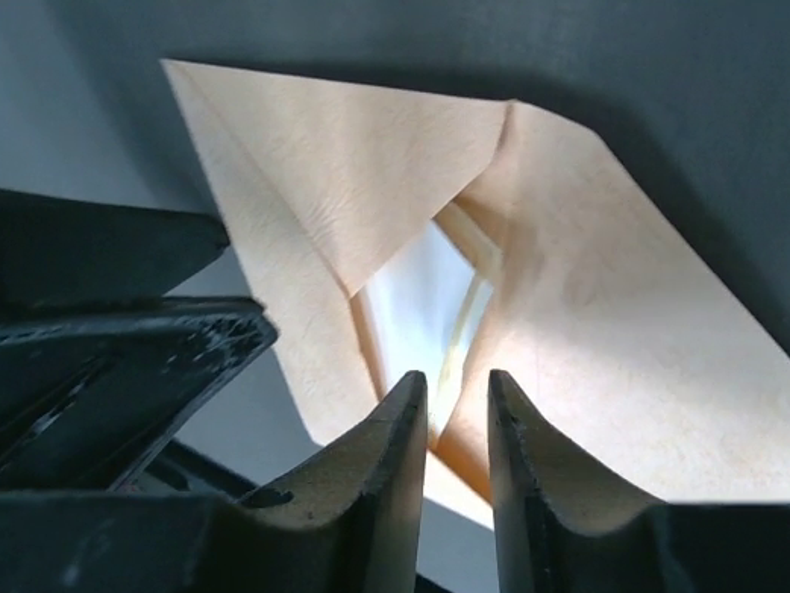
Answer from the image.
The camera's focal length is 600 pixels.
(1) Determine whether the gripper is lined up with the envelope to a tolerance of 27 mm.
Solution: no
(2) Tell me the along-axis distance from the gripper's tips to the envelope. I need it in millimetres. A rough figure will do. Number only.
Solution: 7
